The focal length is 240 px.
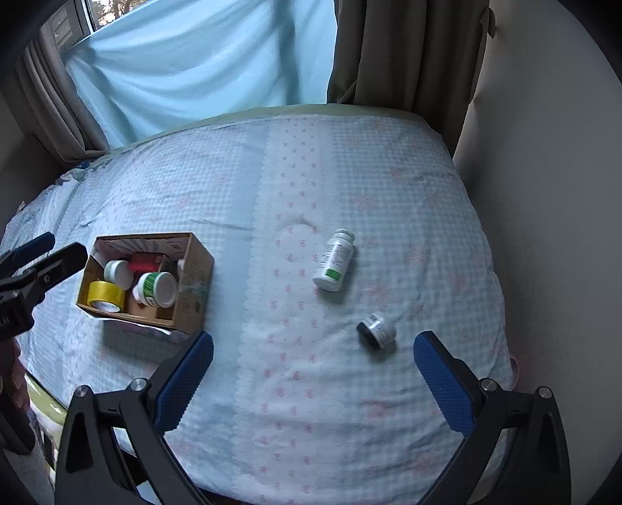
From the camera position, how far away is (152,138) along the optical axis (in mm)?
665

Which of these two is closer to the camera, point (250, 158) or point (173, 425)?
point (173, 425)

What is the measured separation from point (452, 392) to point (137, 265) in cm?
54.7

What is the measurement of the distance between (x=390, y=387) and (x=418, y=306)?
5.74 inches

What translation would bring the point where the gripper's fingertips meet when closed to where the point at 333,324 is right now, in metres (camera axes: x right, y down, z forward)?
(0.034, 0.060, 0.255)

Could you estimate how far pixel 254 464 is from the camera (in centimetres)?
28.0

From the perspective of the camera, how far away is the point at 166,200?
52.4 centimetres

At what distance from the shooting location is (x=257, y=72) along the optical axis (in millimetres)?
690

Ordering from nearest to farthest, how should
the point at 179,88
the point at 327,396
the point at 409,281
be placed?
1. the point at 327,396
2. the point at 409,281
3. the point at 179,88

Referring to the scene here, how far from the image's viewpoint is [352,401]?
0.322 meters

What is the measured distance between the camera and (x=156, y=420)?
0.179 ft

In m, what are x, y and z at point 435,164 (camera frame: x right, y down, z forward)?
(0.322, -0.264, 0.519)

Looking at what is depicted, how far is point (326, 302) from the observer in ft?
1.317

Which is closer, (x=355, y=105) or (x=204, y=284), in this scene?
(x=204, y=284)

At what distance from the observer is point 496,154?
1.575ft

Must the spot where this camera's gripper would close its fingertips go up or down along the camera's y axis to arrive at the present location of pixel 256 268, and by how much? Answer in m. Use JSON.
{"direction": "up", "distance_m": 0.032}

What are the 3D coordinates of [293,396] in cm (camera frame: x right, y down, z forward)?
(-2.8, 20.4, 33.3)

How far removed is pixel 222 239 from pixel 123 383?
1.267 ft

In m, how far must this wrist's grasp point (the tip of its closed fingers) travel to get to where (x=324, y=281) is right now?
0.245

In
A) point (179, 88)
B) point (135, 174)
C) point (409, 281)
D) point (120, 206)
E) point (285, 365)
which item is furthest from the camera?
point (179, 88)

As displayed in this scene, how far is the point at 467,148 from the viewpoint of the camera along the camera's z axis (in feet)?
2.035

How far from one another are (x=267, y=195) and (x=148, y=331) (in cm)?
37.3

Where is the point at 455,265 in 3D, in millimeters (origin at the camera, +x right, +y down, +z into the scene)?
(276, -1, 401)

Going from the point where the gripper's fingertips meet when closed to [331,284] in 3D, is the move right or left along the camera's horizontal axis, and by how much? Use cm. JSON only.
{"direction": "right", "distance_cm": 3.0}

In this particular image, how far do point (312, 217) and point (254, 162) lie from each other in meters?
0.229

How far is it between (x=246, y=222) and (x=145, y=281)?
0.238 meters

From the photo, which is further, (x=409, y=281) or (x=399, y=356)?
(x=409, y=281)
